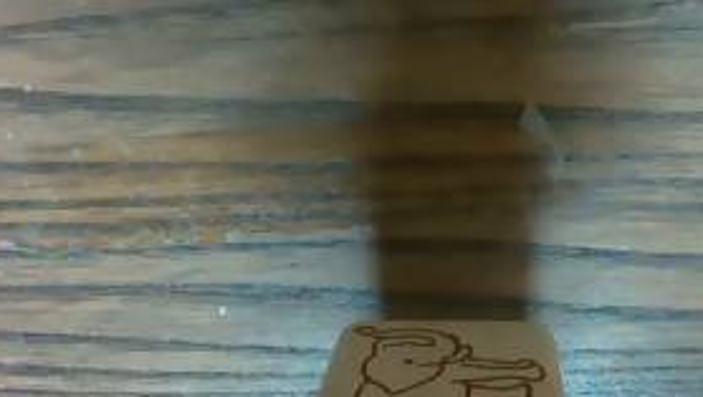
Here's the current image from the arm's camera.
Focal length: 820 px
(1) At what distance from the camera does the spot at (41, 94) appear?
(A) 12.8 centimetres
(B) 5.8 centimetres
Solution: (A) 12.8 centimetres
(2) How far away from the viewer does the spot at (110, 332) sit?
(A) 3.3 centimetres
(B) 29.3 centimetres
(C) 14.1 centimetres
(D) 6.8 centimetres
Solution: (C) 14.1 centimetres
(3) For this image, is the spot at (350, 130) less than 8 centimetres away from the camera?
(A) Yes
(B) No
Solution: (B) No
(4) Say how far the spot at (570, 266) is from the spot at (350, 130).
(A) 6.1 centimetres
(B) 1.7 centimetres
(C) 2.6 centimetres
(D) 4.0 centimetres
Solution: (D) 4.0 centimetres
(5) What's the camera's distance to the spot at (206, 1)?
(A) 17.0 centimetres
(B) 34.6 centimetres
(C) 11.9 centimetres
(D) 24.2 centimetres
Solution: (C) 11.9 centimetres
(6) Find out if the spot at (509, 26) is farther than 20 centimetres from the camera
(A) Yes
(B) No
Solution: (B) No
